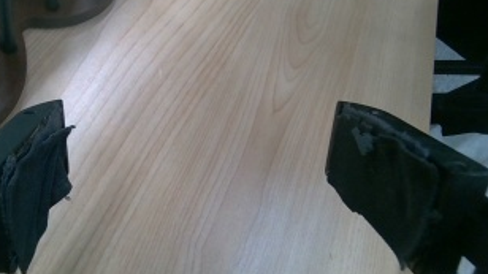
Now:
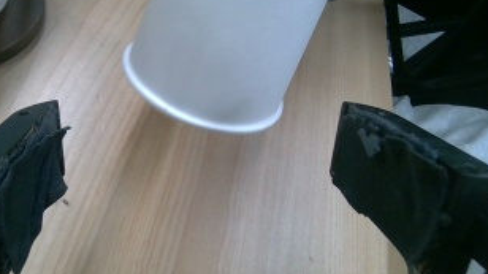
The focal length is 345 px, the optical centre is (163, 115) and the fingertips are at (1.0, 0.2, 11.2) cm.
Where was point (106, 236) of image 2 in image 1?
[150, 199]
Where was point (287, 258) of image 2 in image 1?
[310, 251]
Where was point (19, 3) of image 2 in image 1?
out of view
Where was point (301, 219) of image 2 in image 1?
[327, 218]
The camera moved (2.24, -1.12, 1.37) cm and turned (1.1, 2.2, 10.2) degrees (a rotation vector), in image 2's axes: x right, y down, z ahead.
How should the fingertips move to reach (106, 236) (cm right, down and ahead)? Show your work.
Match in image 1: (150, 199)
Lens distortion: small
With the camera's turn undone = (150, 199) rotated by (-1.1, -2.2, -10.2) degrees = (152, 208)
Disparity in x = 152 - 106 = 46 px
Pixels from centre = 152 - 163 = -11 px
Depth = (focal length * move right - pixels from centre * move ahead) / disparity = (345 * 2.24 - (-11) * 1.37) / 46 = (772.8 - (-15.07)) / 46 = 787.87 / 46 = 17.1 cm
Right of the camera = (x - centre x) * depth / focal length = (106 - 163) * 17.1 / 345 = -2.8 cm
Down from the camera = (y - centre y) * depth / focal length = (236 - 115) * 17.1 / 345 = 6.0 cm
Offset = (right, down, depth) - fingertips = (-2.8, 6.0, 17.1) - (1.0, 0.2, 11.2) = (-3.8, 5.8, 5.9) cm
Between the fingers? no
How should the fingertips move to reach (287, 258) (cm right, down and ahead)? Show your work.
Match in image 1: (310, 251)
Lens distortion: small
With the camera's turn undone = (310, 251) rotated by (-1.1, -2.2, -10.2) degrees = (318, 229)
Disparity in x = 318 - 287 = 31 px
Pixels from centre = 318 - 163 = 155 px
Depth = (focal length * move right - pixels from centre * move ahead) / disparity = (345 * 2.24 - 155 * 1.37) / 31 = (772.8 - 212.35) / 31 = 560.45 / 31 = 18.1 cm
Right of the camera = (x - centre x) * depth / focal length = (287 - 163) * 18.1 / 345 = 6.5 cm
Down from the camera = (y - centre y) * depth / focal length = (258 - 115) * 18.1 / 345 = 7.5 cm
Offset = (right, down, depth) - fingertips = (6.5, 7.5, 18.1) - (1.0, 0.2, 11.2) = (5.5, 7.3, 6.9) cm
Between the fingers? no
